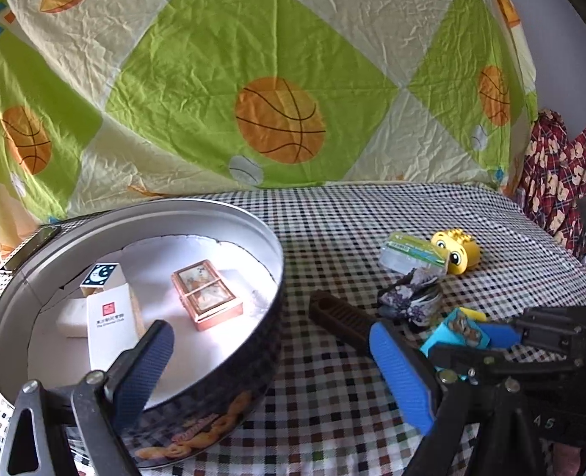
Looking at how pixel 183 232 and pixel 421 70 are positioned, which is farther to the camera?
pixel 421 70

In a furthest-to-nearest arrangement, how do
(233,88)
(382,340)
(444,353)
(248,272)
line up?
(233,88), (248,272), (444,353), (382,340)

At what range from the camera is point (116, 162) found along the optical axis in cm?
38.5

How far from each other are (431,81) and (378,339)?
540 millimetres

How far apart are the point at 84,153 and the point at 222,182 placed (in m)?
0.286

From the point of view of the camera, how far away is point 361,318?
0.193 meters

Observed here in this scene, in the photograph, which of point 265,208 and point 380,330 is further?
point 265,208

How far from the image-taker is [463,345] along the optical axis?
0.415 feet

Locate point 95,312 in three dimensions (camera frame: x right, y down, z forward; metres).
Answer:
(-0.148, 0.055, 0.147)

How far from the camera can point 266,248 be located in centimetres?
22.4

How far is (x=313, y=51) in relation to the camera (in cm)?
35.1

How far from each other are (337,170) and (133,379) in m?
0.483

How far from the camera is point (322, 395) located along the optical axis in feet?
0.486

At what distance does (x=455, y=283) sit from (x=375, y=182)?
0.319 m

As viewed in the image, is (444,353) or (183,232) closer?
(444,353)

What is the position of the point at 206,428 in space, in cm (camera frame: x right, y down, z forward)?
(-4.3, 9.9, 10.2)

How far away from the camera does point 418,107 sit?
43.5cm

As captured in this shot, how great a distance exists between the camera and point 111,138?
1.181 ft

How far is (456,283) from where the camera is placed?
248 mm

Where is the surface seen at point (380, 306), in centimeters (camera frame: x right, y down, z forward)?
(7.6, 5.8, 20.7)

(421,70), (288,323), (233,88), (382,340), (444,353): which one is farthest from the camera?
(421,70)

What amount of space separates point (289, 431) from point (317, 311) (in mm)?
100

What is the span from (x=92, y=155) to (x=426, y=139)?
670mm
